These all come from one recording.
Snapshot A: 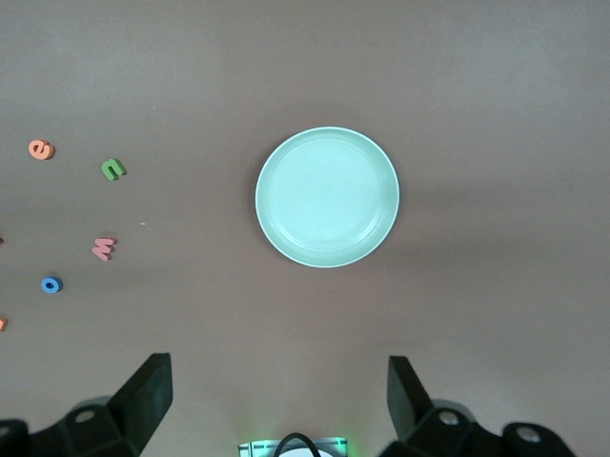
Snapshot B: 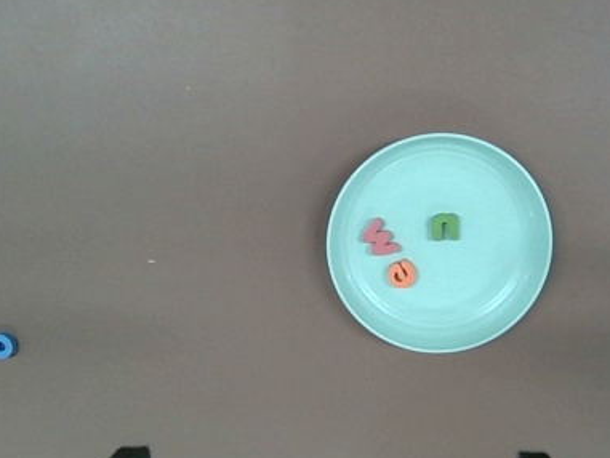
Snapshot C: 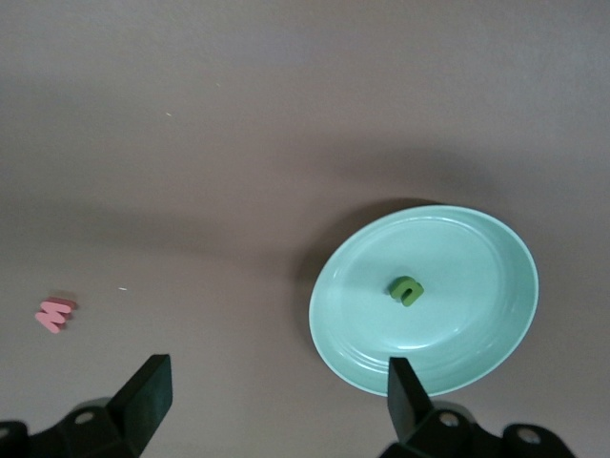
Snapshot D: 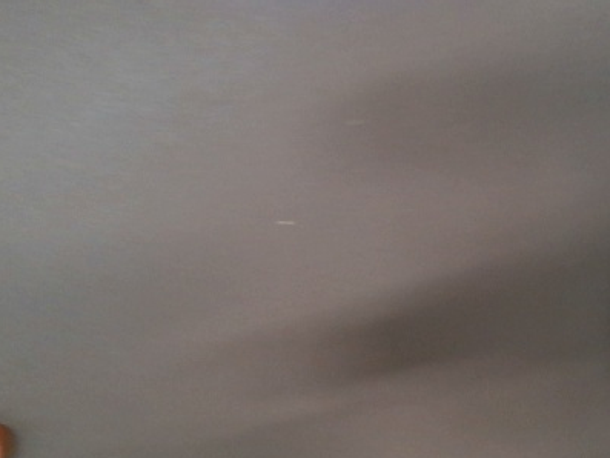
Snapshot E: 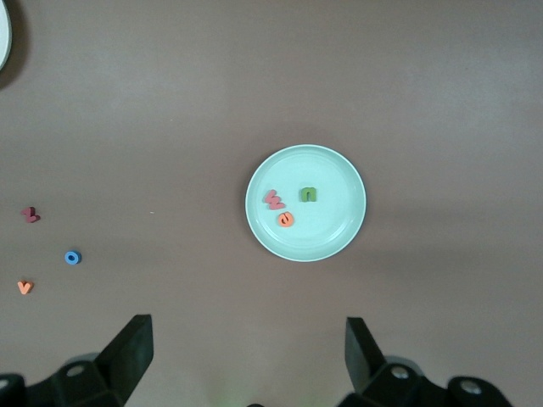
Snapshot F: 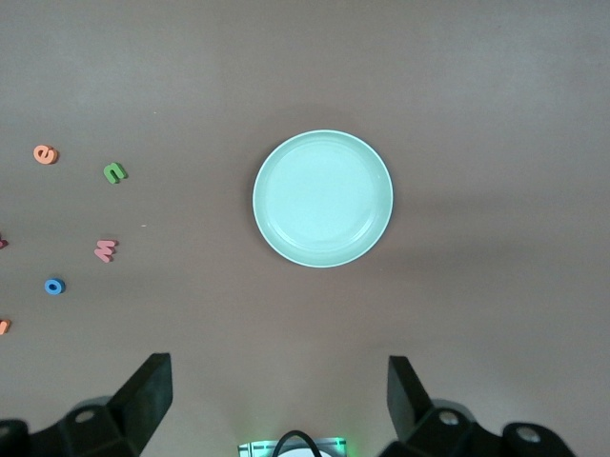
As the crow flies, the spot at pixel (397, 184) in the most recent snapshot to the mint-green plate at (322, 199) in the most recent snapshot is 0.114 m.
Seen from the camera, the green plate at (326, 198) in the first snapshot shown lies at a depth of 0.527 m.
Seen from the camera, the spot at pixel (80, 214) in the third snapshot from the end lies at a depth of 0.228 m.
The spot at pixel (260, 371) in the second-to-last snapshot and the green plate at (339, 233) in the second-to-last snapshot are 0.323 m apart.
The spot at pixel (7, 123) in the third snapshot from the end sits 0.223 m from the camera.
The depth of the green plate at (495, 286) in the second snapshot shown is 0.553 m.
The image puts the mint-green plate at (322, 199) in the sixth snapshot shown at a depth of 0.541 m.
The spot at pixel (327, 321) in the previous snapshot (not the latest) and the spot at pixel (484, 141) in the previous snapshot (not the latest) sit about 0.415 m from each other.
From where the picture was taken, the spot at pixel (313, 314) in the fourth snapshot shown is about 0.227 m away.
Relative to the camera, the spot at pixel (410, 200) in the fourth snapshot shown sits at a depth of 0.212 m.
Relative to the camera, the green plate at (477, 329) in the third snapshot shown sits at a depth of 0.349 m.
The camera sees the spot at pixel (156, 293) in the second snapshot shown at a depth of 0.606 m.
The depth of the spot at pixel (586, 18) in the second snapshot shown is 0.504 m.
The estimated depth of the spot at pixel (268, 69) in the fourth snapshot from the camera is 0.207 m.
